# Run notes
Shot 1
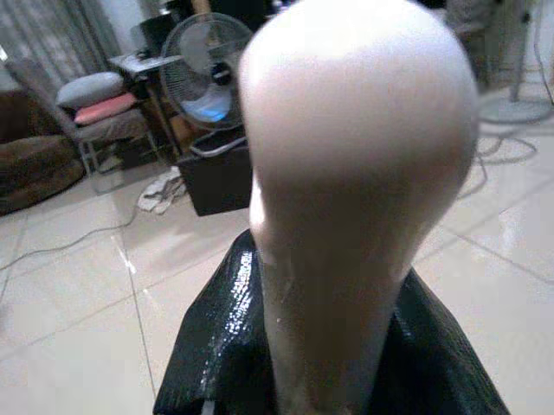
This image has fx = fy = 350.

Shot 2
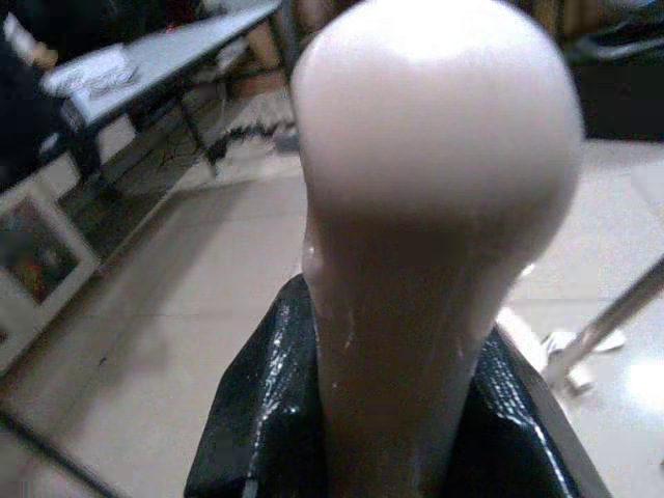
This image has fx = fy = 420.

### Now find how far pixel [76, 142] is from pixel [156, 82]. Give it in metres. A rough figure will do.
around 0.27 m

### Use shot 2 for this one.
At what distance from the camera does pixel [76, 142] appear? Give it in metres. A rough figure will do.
around 0.71 m

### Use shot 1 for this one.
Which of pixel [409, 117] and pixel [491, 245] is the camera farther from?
pixel [491, 245]

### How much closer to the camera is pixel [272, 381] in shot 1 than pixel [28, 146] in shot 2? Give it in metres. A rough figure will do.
0.59 m

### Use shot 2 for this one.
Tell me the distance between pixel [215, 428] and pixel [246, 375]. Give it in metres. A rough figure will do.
around 0.01 m

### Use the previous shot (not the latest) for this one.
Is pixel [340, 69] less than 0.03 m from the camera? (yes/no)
no

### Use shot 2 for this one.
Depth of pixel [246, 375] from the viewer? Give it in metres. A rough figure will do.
around 0.06 m

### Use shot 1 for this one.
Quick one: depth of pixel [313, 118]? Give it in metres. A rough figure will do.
around 0.05 m

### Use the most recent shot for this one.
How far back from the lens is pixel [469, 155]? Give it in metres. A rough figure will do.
around 0.05 m

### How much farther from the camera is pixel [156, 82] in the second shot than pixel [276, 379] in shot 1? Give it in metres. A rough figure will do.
0.84 m

